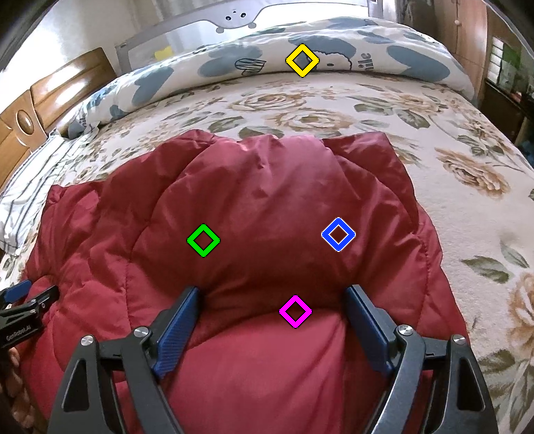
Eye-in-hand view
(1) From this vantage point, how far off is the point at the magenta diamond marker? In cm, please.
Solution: 10.0
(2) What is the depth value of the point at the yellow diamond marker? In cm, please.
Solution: 53.2
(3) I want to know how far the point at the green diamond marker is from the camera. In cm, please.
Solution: 10.8
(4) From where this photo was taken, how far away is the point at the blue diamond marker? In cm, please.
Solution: 10.3
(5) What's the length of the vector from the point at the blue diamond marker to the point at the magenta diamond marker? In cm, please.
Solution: 4.5
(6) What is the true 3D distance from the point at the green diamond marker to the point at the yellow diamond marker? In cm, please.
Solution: 67.9
